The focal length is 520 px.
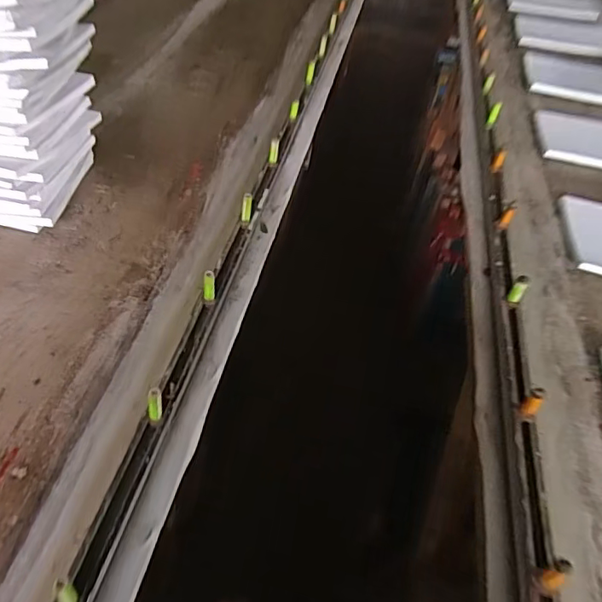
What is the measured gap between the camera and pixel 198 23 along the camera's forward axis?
4.870ft

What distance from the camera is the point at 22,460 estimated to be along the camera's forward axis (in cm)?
49.8

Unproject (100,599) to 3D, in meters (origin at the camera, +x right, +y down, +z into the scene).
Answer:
(-0.180, 0.263, 0.422)

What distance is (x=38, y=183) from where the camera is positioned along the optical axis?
2.334 feet

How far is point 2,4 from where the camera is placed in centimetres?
55.7

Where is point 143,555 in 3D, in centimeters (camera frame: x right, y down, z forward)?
(-15.2, 24.0, 46.0)

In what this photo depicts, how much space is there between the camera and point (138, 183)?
0.894 m

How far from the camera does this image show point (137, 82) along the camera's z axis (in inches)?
46.41

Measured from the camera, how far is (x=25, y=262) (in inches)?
27.60

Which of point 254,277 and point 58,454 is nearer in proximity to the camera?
point 58,454

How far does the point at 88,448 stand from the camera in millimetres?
523

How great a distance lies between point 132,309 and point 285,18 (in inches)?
51.01

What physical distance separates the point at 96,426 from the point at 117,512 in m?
0.125

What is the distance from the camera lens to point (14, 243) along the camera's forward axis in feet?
2.386

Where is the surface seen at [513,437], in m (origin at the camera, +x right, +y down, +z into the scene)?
(0.222, 0.152, 0.622)

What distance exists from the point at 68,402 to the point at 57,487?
0.104 meters

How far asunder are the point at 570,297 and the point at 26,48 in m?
0.825

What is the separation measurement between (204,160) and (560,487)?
75.6cm

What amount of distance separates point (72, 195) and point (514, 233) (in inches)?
29.03
